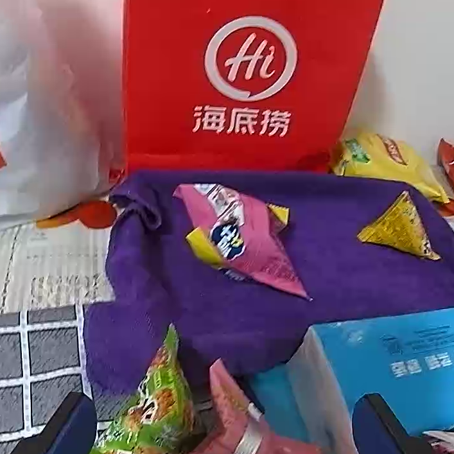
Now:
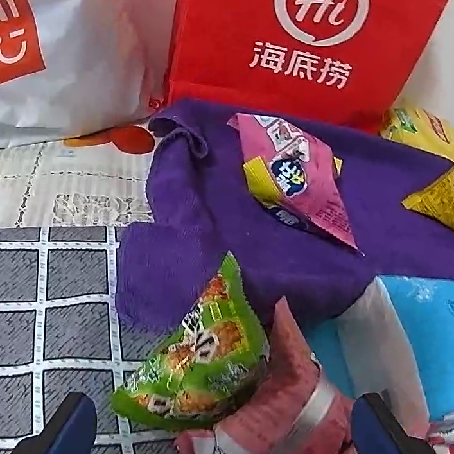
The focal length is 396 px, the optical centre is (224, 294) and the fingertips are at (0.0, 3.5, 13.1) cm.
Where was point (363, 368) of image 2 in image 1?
[309, 409]
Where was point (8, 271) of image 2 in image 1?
out of view
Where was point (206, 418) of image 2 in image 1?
out of view
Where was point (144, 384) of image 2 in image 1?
[111, 442]
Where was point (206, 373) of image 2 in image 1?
[151, 432]
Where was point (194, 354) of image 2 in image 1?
[142, 417]
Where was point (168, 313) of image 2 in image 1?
[129, 379]
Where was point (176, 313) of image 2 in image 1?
[136, 379]
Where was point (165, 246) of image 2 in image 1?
[121, 321]
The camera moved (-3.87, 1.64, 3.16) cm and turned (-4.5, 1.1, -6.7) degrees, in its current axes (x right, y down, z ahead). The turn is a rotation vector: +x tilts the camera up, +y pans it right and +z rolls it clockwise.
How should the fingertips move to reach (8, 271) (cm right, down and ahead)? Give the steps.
In image 1: out of view, so can't triangulate
Depth by eye ~ 20.8 cm
Right of the camera ~ -12.7 cm
Down from the camera ~ -1.3 cm
From the fingertips = (right, down, depth) - fingertips = (-12.7, -1.3, 20.8) - (0.0, 3.5, 13.1) = (-12.7, -4.8, 7.7) cm
Between the fingers? no
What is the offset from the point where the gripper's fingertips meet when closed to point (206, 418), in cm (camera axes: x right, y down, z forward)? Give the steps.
In image 1: out of view, so can't triangulate
Depth by eye ~ 16.4 cm
Right of the camera ~ -0.8 cm
Down from the camera ~ 5.3 cm
From the fingertips = (right, down, depth) - fingertips = (-0.8, 5.3, 16.4) - (0.0, 3.5, 13.1) = (-0.8, 1.8, 3.3) cm
Between the fingers? no
